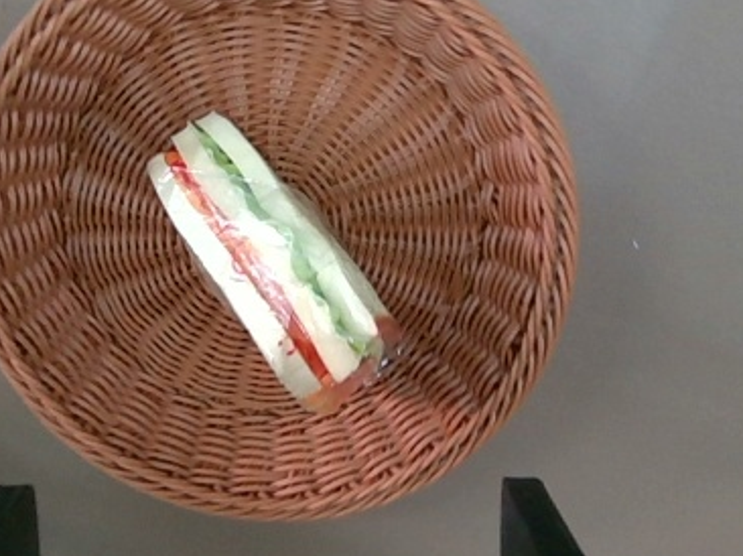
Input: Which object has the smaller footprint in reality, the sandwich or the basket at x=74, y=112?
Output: the sandwich
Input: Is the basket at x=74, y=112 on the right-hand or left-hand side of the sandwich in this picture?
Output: left
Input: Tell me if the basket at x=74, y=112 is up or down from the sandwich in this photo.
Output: up
